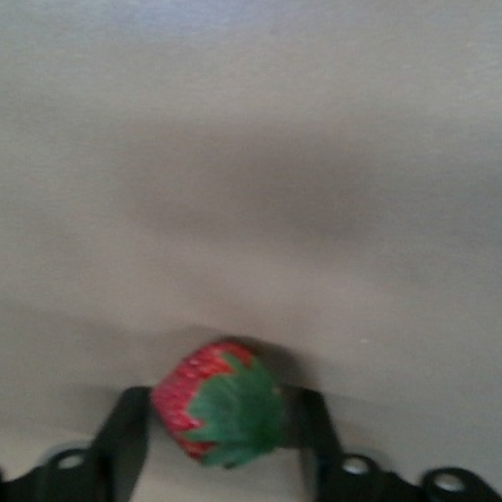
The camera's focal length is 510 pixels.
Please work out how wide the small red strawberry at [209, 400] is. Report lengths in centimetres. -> Looks like 2.9 centimetres.
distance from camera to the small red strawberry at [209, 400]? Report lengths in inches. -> Estimated at 5.0 inches.
